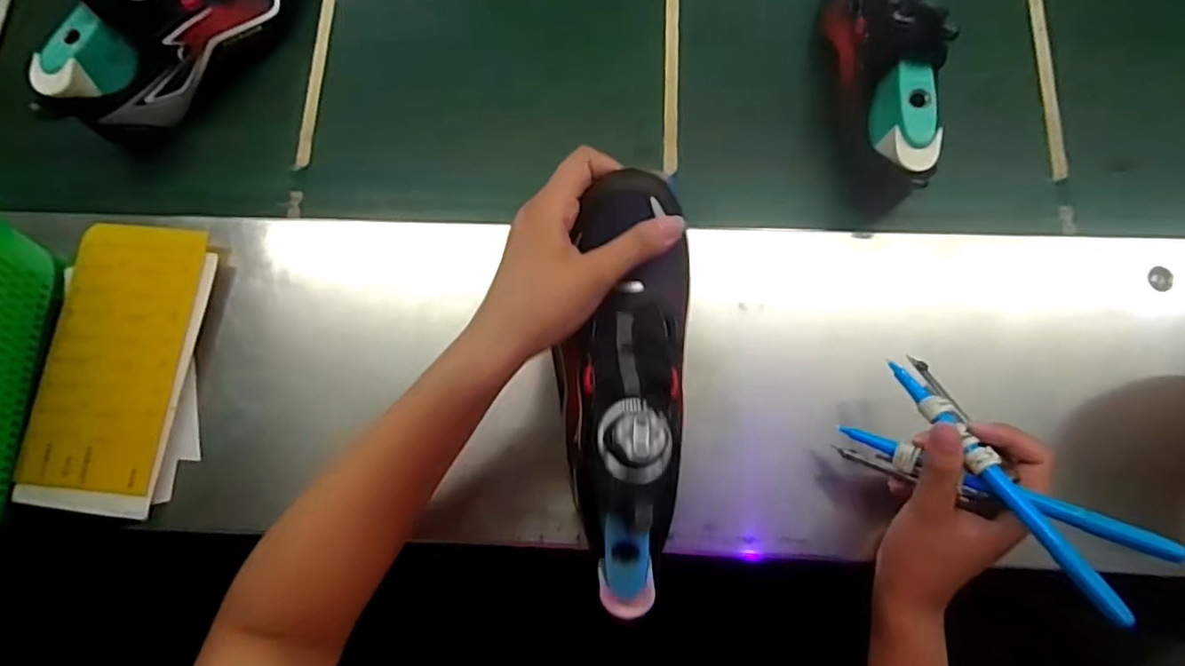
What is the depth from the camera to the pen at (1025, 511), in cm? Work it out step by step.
Edges: (891, 360), (1131, 627)
True span across the line of sight ≈ 19.6 cm
Apparent span = sqrt((1131 - 891)^2 + (627 - 360)^2) = 359 px
Focal length ≈ 630 px
Depth = focal length * true span / apparent span = 630 * 19.6 / 359 = 34.4 cm
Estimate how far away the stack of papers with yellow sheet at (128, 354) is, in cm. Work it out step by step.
Edges: (156, 225), (78, 511)
True span across the line of sight ≈ 21.7 cm
Apparent span = sqrt((156 - 78)^2 + (511 - 225)^2) = 296 px
Depth = focal length * true span / apparent span = 630 * 21.7 / 296 = 46.2 cm
